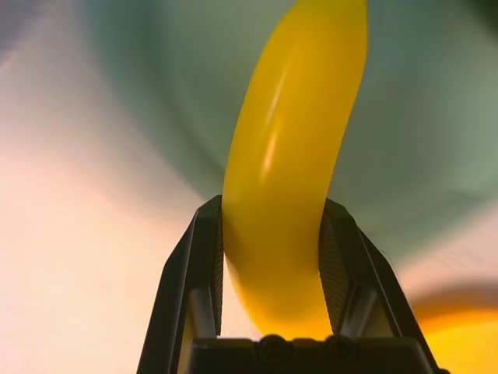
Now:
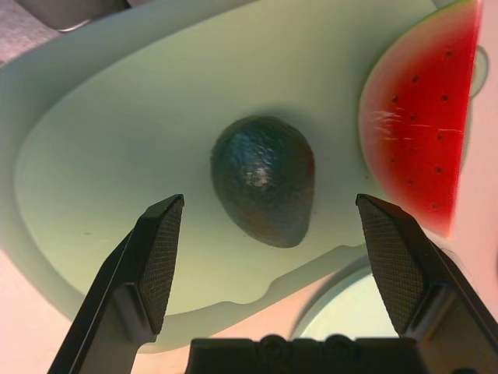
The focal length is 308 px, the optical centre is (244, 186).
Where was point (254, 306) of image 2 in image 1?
out of view
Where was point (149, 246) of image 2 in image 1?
on the gripper
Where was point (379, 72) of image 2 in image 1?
out of view
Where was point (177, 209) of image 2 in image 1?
on the gripper
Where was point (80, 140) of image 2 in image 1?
out of view
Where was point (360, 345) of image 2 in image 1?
on the gripper
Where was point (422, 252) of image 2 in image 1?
on the gripper
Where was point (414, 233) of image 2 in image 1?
on the gripper
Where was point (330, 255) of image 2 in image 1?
out of view
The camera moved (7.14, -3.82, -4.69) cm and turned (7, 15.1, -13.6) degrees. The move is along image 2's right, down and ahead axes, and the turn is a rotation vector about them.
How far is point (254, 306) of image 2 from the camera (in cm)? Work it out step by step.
In image 1: out of view, so can't triangulate
Depth by eye ≈ 22.6 cm
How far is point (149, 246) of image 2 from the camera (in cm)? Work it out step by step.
In image 1: it moves with the camera, so can't triangulate
Depth by eye ≈ 9.1 cm
